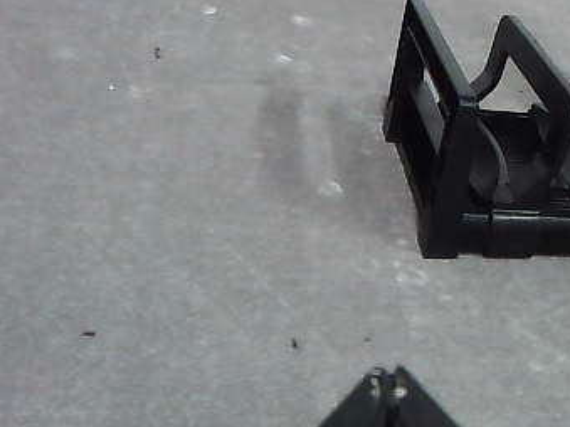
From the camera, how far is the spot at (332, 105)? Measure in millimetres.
452 millimetres
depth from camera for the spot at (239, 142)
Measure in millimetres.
407 millimetres
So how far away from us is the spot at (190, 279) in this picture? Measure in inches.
12.4 inches
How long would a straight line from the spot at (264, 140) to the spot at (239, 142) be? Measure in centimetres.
1.3 centimetres
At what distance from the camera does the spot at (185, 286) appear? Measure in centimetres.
31.1 centimetres
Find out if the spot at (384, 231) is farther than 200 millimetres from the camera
yes
